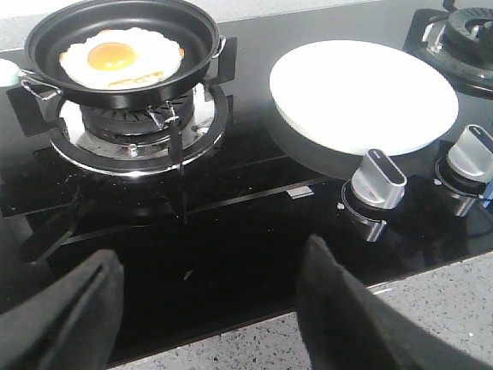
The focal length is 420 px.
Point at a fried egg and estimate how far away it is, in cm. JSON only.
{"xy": [136, 57], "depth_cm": 36.7}
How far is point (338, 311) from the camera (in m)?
0.093
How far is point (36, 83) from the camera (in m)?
0.350
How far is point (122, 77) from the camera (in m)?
0.352
